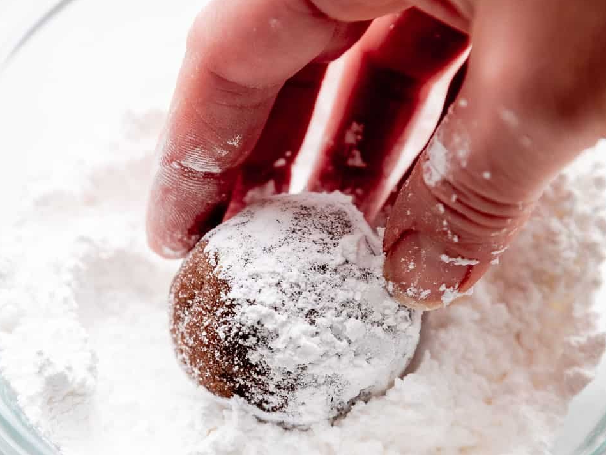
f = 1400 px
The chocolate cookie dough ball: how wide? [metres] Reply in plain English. 0.041 meters, roughly.
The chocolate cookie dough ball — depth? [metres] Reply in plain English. It's roughly 0.225 meters from the lens.
